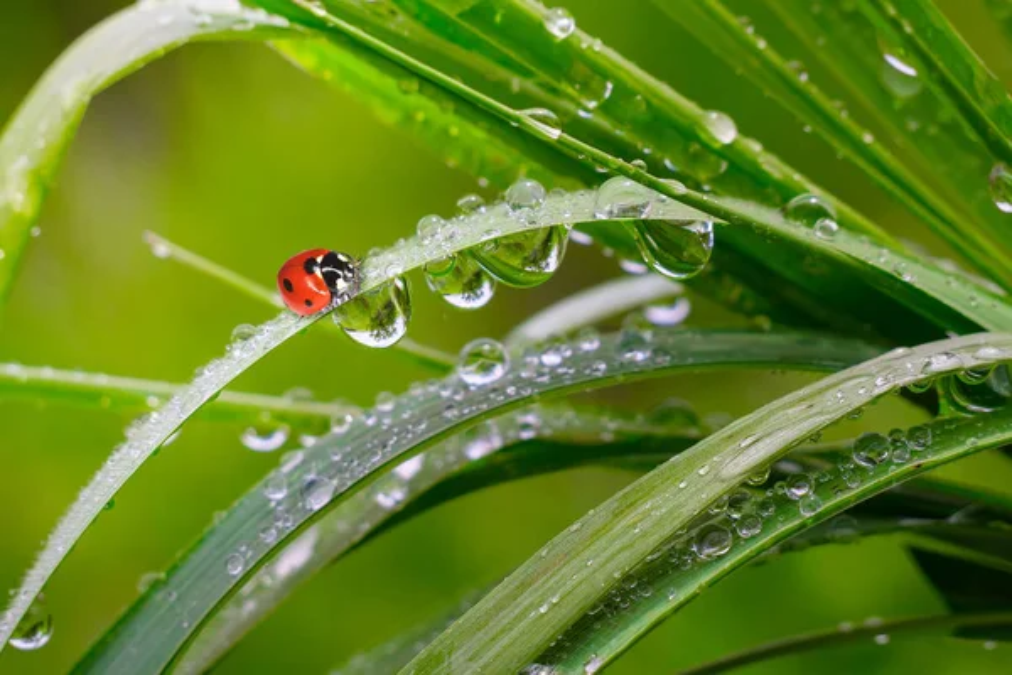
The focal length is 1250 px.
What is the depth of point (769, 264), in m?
0.105
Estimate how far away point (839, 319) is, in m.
0.109
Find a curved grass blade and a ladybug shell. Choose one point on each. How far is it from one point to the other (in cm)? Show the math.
Curved grass blade: at (409, 439), depth ≈ 9.9 cm
Ladybug shell: at (304, 282), depth ≈ 10.0 cm
Difference in the image plane ≈ 1.5 cm
Depth difference = 10.0 − 9.9 = 0.1 cm
Total distance = √(difference in the image plane² + depth difference²) = √(1.5² + 0.1²) = 1.5 cm
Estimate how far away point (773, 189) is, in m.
0.102
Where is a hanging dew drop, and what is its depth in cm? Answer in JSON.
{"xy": [523, 255], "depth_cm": 9.4}
